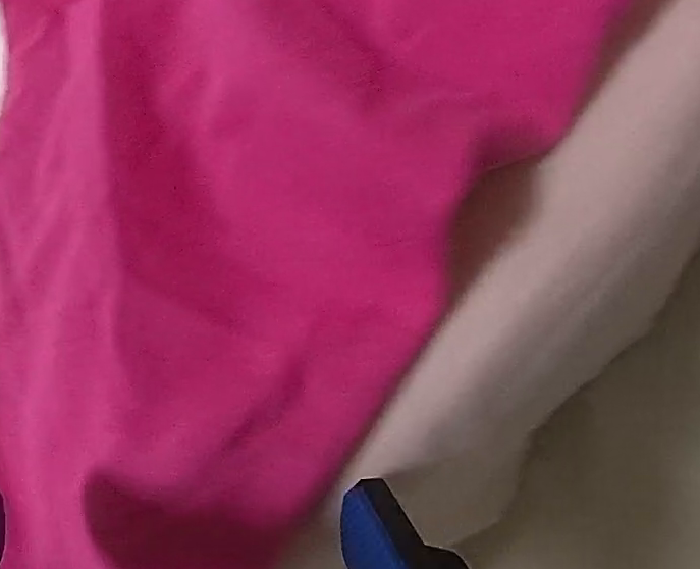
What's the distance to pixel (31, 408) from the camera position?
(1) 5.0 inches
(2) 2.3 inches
1

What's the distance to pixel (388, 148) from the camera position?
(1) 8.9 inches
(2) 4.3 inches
2

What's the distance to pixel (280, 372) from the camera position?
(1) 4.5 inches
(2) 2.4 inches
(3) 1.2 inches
1

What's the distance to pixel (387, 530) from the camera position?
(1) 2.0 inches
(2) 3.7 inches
2

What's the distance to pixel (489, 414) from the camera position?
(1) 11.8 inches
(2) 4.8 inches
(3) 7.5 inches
2

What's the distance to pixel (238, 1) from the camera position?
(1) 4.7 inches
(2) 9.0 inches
1

